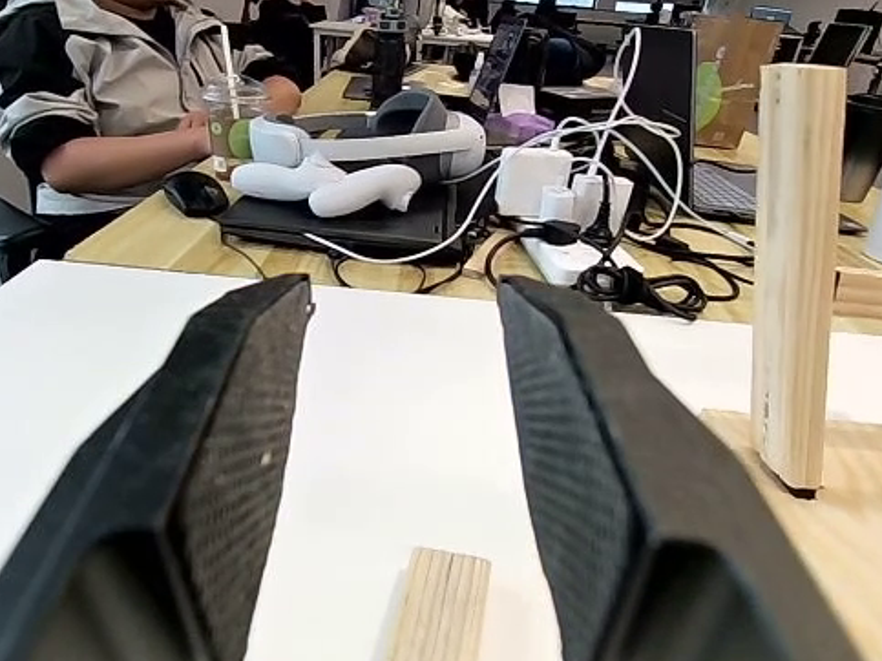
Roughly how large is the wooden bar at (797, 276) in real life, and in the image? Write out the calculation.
Actual size ≈ 19.9 cm
Edges: (791, 491), (803, 66)
Apparent size = sqrt((803 - 791)^2 + (491 - 66)^2) = 425 px
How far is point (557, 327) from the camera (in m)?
0.072
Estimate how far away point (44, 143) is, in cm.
85.3
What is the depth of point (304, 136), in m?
0.630
